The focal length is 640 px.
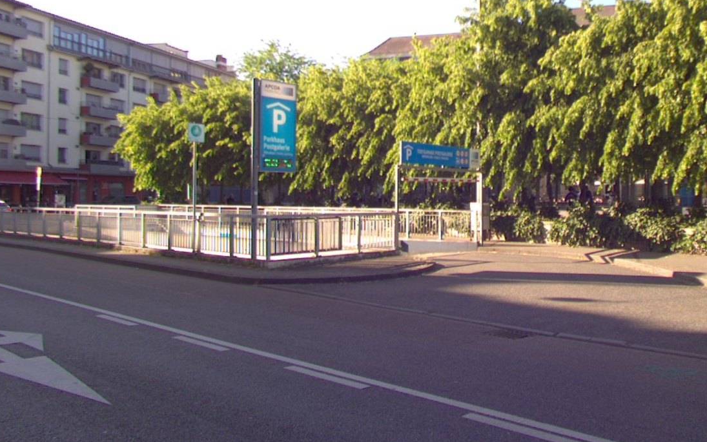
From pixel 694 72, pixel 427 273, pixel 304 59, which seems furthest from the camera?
pixel 304 59

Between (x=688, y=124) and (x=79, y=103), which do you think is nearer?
(x=688, y=124)

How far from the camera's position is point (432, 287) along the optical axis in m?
11.6

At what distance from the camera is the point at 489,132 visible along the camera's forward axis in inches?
809

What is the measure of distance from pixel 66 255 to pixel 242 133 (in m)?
16.1

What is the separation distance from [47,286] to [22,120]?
183 ft

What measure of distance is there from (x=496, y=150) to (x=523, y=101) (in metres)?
1.80

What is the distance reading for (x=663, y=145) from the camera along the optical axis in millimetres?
15065

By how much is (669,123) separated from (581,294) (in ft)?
20.8

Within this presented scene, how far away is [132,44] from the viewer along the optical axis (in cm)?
7240

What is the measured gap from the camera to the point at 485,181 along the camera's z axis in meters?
20.6

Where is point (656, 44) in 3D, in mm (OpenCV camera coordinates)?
(7423, -4165, 14882)

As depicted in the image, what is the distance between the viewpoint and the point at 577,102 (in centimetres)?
1667

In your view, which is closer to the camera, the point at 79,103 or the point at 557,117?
the point at 557,117

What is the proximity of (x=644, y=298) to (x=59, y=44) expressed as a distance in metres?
66.1

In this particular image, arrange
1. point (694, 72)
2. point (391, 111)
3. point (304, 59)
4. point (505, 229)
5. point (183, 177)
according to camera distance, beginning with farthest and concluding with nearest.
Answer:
point (304, 59)
point (183, 177)
point (391, 111)
point (505, 229)
point (694, 72)

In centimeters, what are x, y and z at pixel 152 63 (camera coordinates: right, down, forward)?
(-2306, -1782, 7628)

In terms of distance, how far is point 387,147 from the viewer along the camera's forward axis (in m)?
26.2

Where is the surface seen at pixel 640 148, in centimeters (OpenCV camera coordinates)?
(727, -176, 1558)

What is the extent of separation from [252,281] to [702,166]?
10327 mm

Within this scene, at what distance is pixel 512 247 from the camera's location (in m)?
19.2

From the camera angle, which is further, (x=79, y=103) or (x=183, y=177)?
(x=79, y=103)

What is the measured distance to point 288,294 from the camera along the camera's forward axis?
37.0 feet
